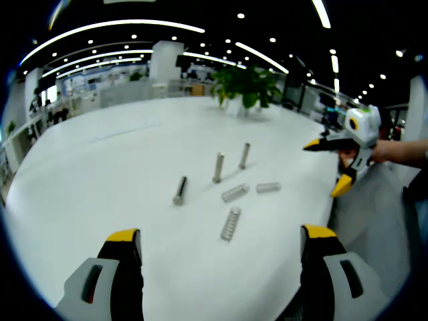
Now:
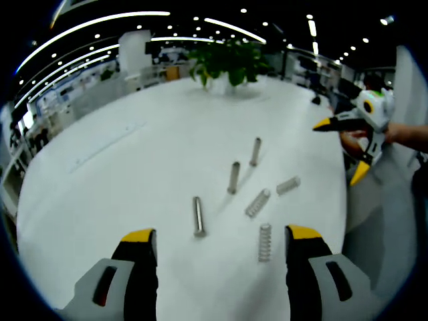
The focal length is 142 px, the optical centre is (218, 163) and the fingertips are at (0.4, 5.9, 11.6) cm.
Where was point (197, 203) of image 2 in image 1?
[183, 181]
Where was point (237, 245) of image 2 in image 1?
[206, 219]
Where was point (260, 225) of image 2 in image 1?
[231, 208]
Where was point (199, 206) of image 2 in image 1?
[184, 182]
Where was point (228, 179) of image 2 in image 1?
[214, 170]
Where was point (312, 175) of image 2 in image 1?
[296, 186]
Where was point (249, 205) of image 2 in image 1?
[226, 191]
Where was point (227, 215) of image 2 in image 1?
[205, 196]
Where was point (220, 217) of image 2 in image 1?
[199, 196]
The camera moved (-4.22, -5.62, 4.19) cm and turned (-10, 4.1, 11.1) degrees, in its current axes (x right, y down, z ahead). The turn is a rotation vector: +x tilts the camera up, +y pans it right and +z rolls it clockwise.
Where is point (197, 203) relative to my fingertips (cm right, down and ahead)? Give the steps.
Match in image 1: (183, 181)
Lens distortion: small
Without the rotation = (183, 181) rotated by (10, -4.1, -11.1) degrees = (174, 164)
Disparity in y = 164 - 203 = -39 px
Pixels from centre = 164 - 163 = 1 px
Depth = (focal length * move down - pixels from centre * move ahead) / disparity = (142 * (-5.62) - 1 * 4.19) / (-39) = (-798.04 - 4.19) / (-39) = -802.23 / (-39) = 20.6 cm
Right of the camera: about -3.1 cm
Down from the camera: about 6.0 cm
From the fingertips = (right, down, depth) - fingertips = (-3.1, 6.0, 20.6) - (0.4, 5.9, 11.6) = (-3.5, 0.1, 9.0) cm
Between the fingers? no
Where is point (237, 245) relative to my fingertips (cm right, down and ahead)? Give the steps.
Match in image 1: (206, 219)
Lens distortion: too large to triangulate
Depth by eye: about 16.0 cm
Right of the camera: about 2.4 cm
Down from the camera: about 10.4 cm
From the fingertips = (right, down, depth) - fingertips = (2.4, 10.4, 16.0) - (0.4, 5.9, 11.6) = (2.0, 4.5, 4.4) cm
Between the fingers? no
